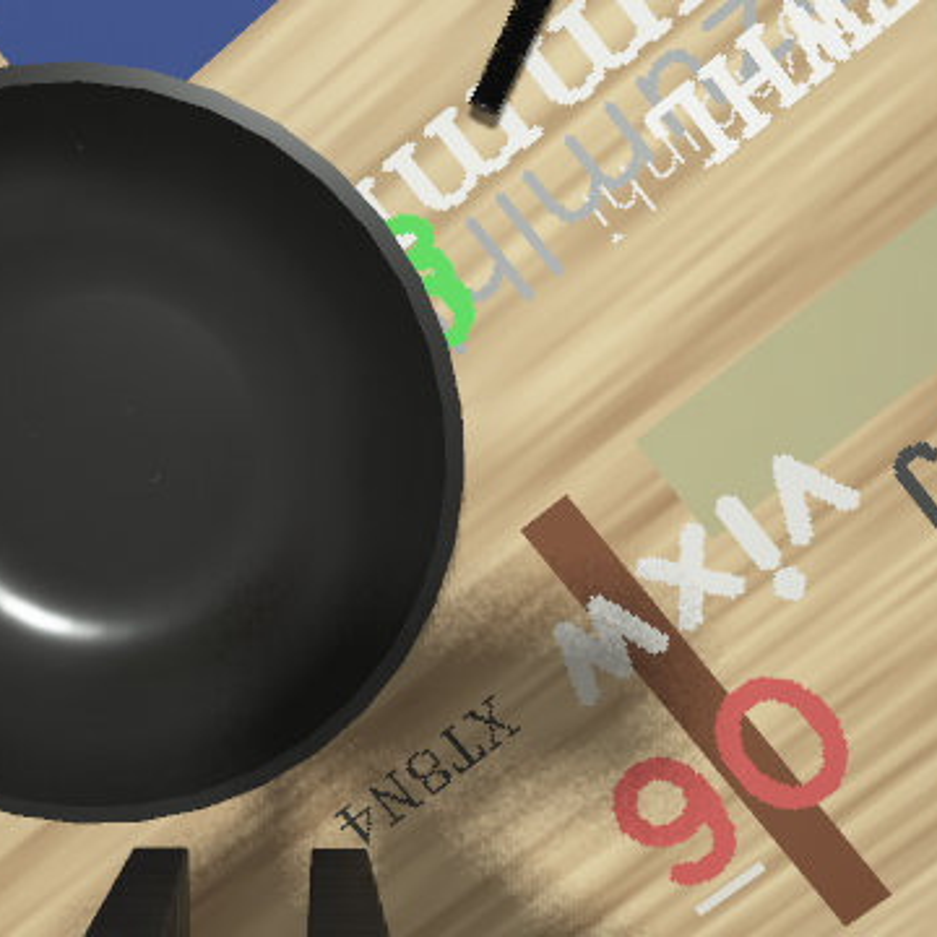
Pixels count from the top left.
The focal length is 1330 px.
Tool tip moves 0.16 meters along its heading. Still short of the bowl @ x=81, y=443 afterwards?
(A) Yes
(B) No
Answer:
B
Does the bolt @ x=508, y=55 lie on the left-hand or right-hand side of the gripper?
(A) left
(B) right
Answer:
B
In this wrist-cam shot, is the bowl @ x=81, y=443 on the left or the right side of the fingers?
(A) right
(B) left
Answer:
B
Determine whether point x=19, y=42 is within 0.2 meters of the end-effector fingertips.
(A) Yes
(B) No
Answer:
A
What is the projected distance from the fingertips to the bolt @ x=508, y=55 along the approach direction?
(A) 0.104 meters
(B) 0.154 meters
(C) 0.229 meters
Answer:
A
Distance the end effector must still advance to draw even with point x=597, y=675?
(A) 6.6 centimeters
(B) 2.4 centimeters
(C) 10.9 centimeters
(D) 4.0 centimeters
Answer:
C
